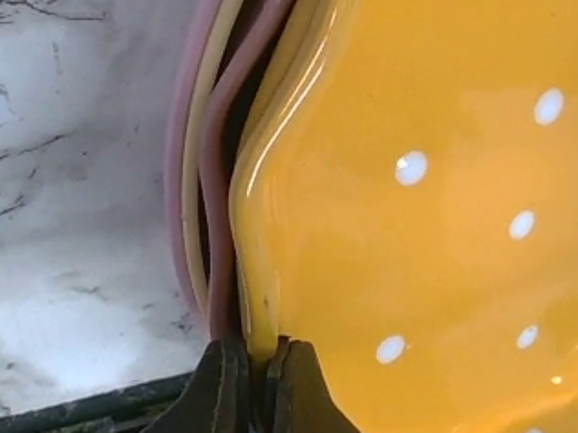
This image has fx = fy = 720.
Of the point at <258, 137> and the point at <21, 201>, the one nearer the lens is the point at <258, 137>.
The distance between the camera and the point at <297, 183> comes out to 147mm.
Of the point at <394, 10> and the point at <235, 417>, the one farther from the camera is the point at <394, 10>.
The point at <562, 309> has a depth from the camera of 208mm.
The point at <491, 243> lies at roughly 182mm from the camera.
